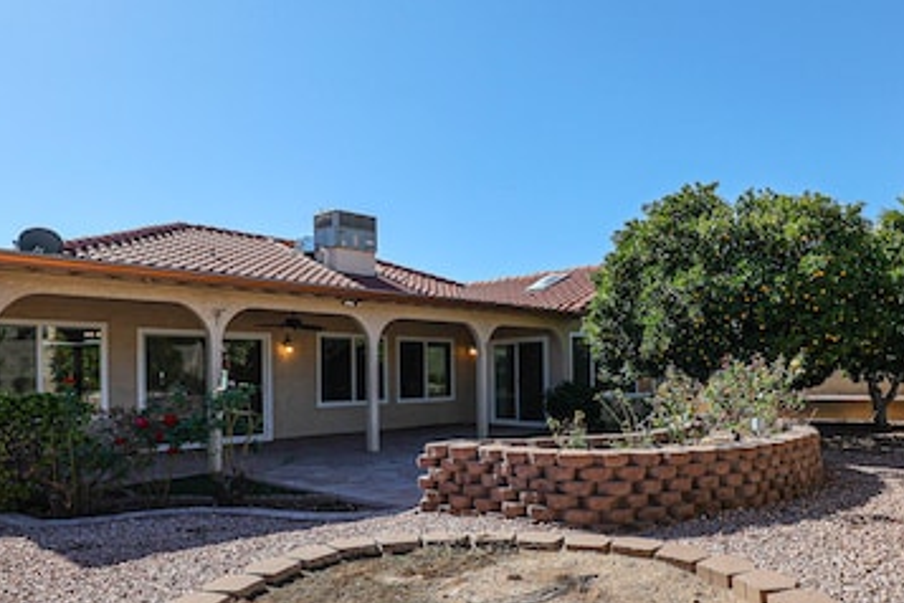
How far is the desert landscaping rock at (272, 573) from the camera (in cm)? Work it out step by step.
Opposite edges: (244, 572), (297, 560)
Real size ≈ 34.9 cm
Size in the image = sqrt((297 - 244)^2 + (572 - 560)^2) = 54 px
Focal length ≈ 700 px
Distance = focal length * real size / size in the image = 700 * 34.9 / 54 = 452.4 cm
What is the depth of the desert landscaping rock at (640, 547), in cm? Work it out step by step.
Opposite edges: (611, 541), (662, 547)
Real size ≈ 35.0 cm
Size in the image = sqrt((662 - 611)^2 + (547 - 541)^2) = 51 px
Distance = focal length * real size / size in the image = 700 * 35.0 / 51 = 480.4 cm
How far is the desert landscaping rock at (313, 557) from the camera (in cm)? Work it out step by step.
Opposite edges: (288, 557), (335, 549)
Real size ≈ 32.5 cm
Size in the image = sqrt((335 - 288)^2 + (557 - 549)^2) = 48 px
Distance = focal length * real size / size in the image = 700 * 32.5 / 48 = 474.0 cm
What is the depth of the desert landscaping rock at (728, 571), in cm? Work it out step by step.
Opposite edges: (704, 559), (751, 571)
Real size ≈ 29.4 cm
Size in the image = sqrt((751 - 704)^2 + (571 - 559)^2) = 49 px
Distance = focal length * real size / size in the image = 700 * 29.4 / 49 = 420.0 cm
